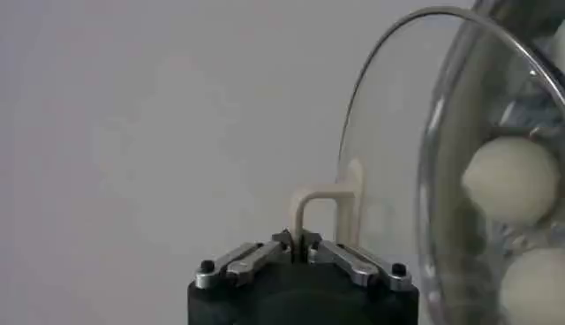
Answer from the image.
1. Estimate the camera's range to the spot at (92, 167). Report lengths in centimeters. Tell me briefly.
Roughly 55.7 cm from the viewpoint.
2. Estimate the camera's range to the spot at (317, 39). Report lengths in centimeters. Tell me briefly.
Roughly 48.7 cm from the viewpoint.
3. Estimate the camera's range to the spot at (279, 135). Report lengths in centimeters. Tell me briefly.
Roughly 53.2 cm from the viewpoint.
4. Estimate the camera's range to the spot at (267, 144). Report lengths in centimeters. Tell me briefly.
Roughly 53.7 cm from the viewpoint.
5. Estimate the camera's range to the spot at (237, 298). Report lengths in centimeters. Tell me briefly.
Roughly 11.0 cm from the viewpoint.
